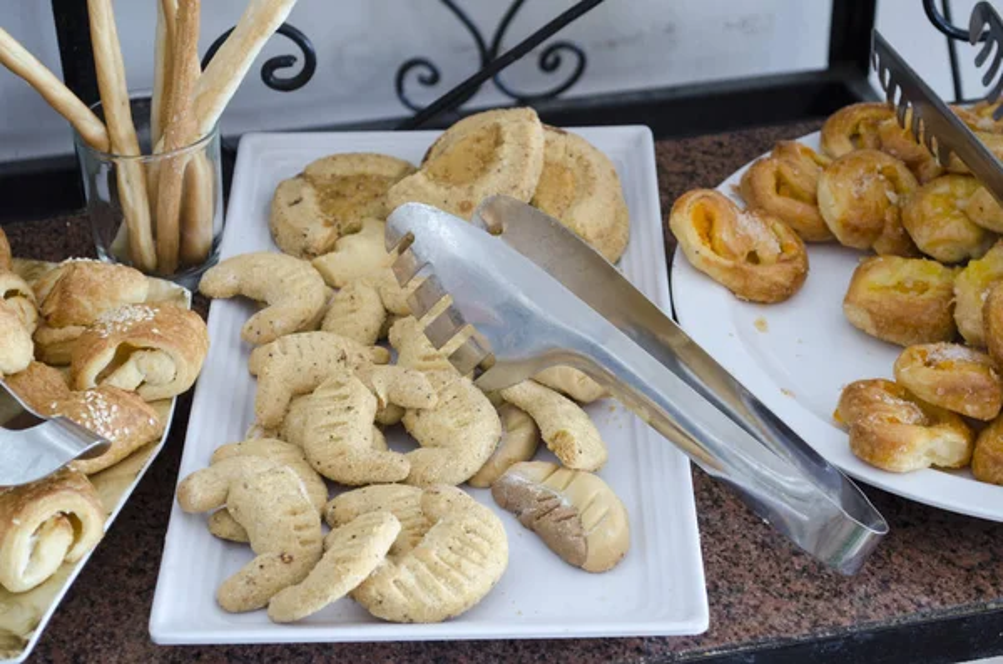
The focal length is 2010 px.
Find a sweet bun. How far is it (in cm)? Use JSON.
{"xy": [739, 246], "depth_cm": 97.3}
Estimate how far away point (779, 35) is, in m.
1.236
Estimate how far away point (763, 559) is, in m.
0.882
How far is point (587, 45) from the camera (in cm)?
119.8
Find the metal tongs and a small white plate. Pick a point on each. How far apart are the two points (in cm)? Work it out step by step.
Metal tongs: pixel (622, 352), depth ≈ 84.2 cm
Small white plate: pixel (532, 569), depth ≈ 84.5 cm
Offset in the image plane ≈ 9.9 cm
Depth offset = 84.5 - 84.2 = 0.3 cm
Distance = sqrt(offset in the image plane^2 + depth offset^2) = sqrt(9.9^2 + 0.3^2) = 9.9 cm
